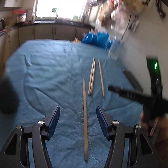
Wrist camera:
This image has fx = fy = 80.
The blue cloth at pixel x=43, y=72 sits 24.4 cm from the camera.
The surface at x=114, y=48 sits 48.5 cm from the camera.
The single chopstick at pixel x=85, y=116 sits 18.5 cm from the camera.
The surface at x=53, y=122 sits 7.7 cm from the camera.
The surface at x=86, y=85 sits 26.0 cm from the camera.
The surface at x=30, y=76 sits 21.6 cm from the camera.
